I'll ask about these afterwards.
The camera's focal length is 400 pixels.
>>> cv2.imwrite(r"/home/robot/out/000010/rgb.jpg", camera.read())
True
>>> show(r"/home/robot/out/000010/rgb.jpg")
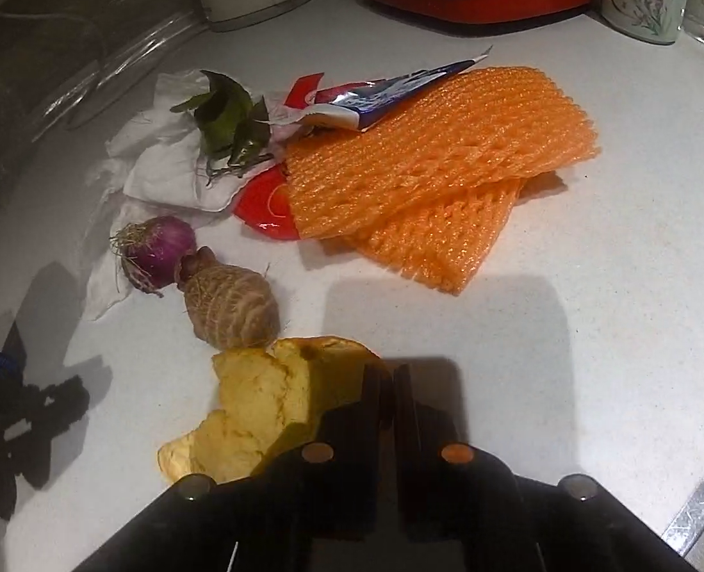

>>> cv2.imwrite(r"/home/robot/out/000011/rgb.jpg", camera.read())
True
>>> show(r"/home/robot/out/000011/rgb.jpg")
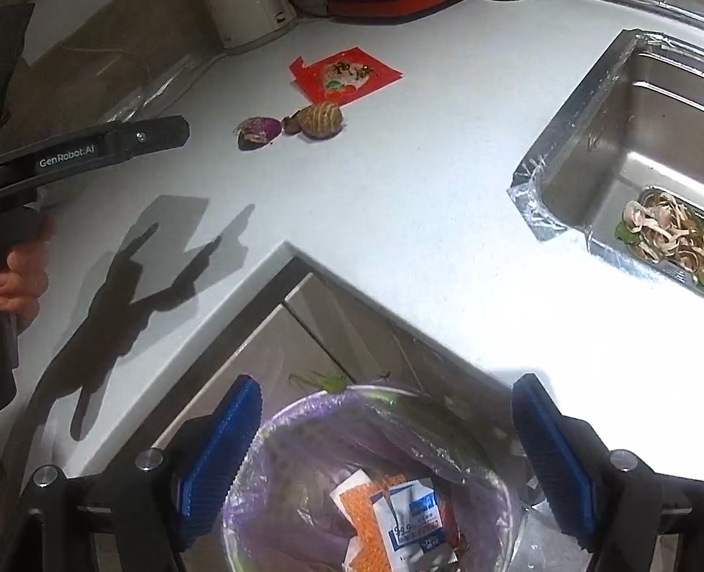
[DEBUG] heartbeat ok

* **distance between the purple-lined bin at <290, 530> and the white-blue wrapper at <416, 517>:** 5.5 inches.
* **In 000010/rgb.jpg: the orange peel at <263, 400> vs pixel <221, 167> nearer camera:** The orange peel at <263, 400>.
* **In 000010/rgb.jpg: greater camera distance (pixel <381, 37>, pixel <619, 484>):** Pixel <381, 37>.
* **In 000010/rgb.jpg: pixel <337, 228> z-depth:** 5.5 inches.
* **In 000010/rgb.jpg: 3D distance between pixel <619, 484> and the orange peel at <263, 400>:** 4.9 inches.
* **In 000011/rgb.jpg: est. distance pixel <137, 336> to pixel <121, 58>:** 22.9 inches.
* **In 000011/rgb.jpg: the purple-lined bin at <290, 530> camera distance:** 14.8 inches.
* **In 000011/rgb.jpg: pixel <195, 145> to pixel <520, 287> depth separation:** 8.8 inches.
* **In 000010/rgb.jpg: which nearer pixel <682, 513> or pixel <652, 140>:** Pixel <682, 513>.
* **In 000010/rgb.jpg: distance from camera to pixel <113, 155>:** 7.5 inches.
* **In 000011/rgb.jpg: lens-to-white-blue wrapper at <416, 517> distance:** 15.0 inches.
